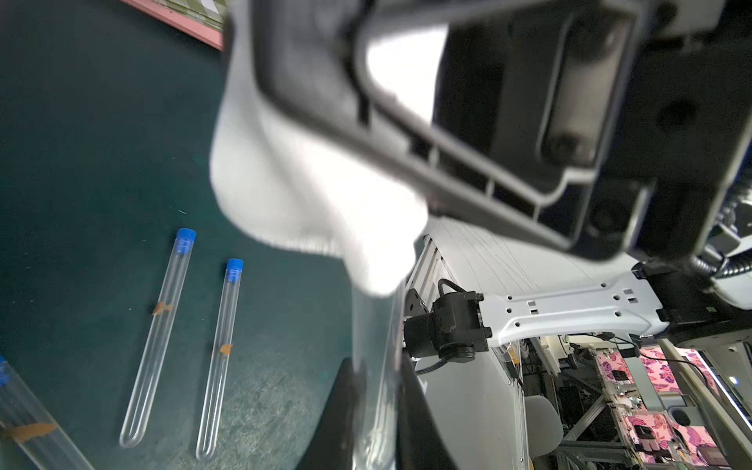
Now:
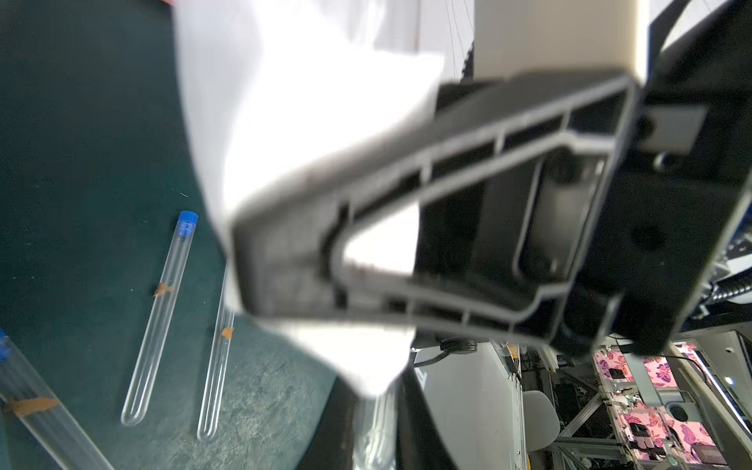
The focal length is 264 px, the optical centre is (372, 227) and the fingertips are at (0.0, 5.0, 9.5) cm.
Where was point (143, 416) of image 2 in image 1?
[141, 437]
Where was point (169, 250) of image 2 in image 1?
[167, 269]
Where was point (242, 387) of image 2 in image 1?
[241, 404]
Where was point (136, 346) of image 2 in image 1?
[135, 366]
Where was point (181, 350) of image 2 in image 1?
[179, 368]
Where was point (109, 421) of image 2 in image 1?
[107, 443]
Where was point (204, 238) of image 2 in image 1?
[202, 254]
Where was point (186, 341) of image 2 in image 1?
[184, 358]
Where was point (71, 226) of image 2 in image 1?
[67, 248]
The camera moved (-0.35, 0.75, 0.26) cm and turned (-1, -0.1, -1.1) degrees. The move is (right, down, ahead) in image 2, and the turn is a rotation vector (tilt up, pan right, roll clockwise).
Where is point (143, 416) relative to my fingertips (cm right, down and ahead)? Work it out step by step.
In image 1: (141, 437)
Lens distortion: small
Without the rotation = (141, 437) rotated by (1, 0.1, 1.1) degrees = (141, 425)
Parallax in y = 425 - 416 = 9 px, too small to triangulate
Depth by eye ≈ 19.0 cm
Right of the camera ≈ -16.5 cm
Down from the camera ≈ 12.9 cm
From the fingertips = (right, down, depth) - fingertips = (-16.5, 12.9, 19.0) - (0.0, 5.0, 9.5) = (-16.5, 7.9, 9.5) cm
Between the fingers? no
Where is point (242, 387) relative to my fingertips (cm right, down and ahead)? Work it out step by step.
In image 1: (241, 404)
Lens distortion: small
Without the rotation = (241, 404) rotated by (1, 0.1, 1.1) degrees = (240, 395)
Parallax in y = 395 - 387 = 8 px, too small to triangulate
Depth by eye ≈ 24.4 cm
Right of the camera ≈ -12.0 cm
Down from the camera ≈ 13.9 cm
From the fingertips = (right, down, depth) - fingertips = (-12.0, 13.9, 24.4) - (0.0, 5.0, 9.5) = (-12.0, 8.9, 14.9) cm
Between the fingers? no
